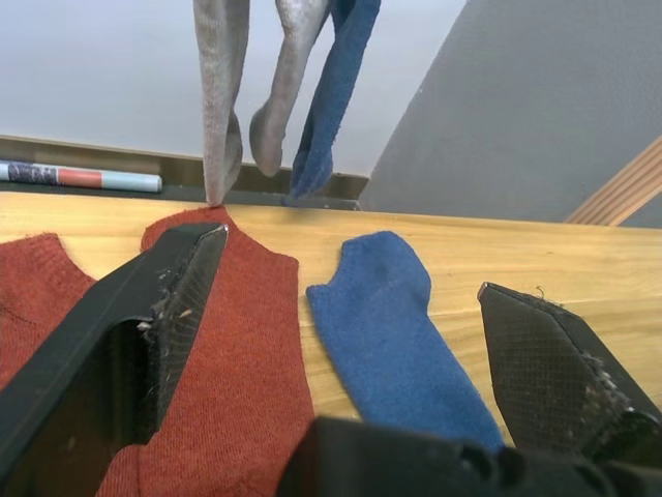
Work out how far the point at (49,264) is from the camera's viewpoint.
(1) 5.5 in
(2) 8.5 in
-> (2) 8.5 in
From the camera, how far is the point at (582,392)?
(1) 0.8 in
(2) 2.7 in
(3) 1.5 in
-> (2) 2.7 in
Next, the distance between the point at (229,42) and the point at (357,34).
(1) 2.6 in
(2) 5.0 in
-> (1) 2.6 in
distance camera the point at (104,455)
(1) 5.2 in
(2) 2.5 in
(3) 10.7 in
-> (2) 2.5 in
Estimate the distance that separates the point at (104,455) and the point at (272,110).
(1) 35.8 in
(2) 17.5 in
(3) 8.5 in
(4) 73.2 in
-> (3) 8.5 in
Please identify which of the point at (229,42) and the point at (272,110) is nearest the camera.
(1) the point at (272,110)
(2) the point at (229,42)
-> (2) the point at (229,42)
